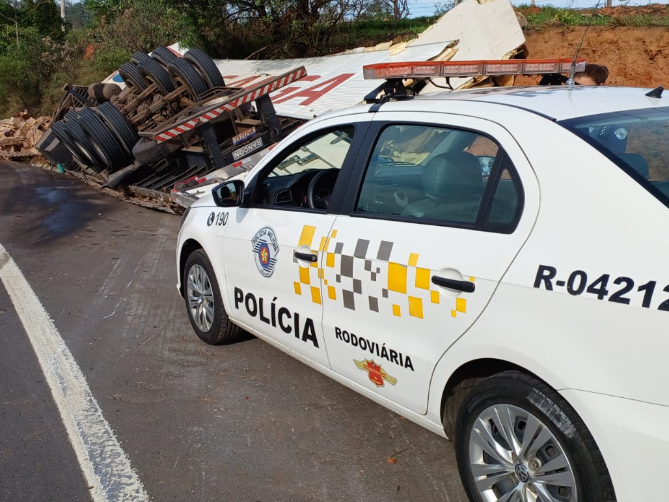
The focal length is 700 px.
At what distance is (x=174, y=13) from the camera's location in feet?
65.5

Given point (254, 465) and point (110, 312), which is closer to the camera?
point (254, 465)

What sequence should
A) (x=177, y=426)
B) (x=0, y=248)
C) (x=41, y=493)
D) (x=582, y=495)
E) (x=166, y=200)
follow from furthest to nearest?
(x=166, y=200)
(x=0, y=248)
(x=177, y=426)
(x=41, y=493)
(x=582, y=495)

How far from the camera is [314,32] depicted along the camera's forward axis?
18813mm

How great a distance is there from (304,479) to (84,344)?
2.53 meters

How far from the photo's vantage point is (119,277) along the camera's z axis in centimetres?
707

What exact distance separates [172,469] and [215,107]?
23.2 ft

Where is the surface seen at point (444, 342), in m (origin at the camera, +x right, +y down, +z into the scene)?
(0.45, 0.37, 2.94)

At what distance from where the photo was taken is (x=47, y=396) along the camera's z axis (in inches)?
172

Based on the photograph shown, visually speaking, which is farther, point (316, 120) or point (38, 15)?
point (38, 15)

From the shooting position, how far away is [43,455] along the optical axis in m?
3.68

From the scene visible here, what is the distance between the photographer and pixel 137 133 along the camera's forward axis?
11.7 meters

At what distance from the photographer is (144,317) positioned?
585 cm

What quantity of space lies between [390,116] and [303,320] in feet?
3.87

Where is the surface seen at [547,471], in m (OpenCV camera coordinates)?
(0.77, 0.80, 2.65)

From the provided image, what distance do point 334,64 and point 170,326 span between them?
10.3m

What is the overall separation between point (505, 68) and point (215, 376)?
263 cm

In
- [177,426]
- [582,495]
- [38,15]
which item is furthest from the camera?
[38,15]

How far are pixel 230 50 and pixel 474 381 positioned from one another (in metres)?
19.1

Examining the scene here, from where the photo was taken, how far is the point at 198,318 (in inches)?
203

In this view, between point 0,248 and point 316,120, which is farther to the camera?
point 0,248

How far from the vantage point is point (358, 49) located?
1571 centimetres

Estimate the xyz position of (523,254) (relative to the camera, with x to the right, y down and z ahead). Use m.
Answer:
(0.69, 0.01, 2.66)
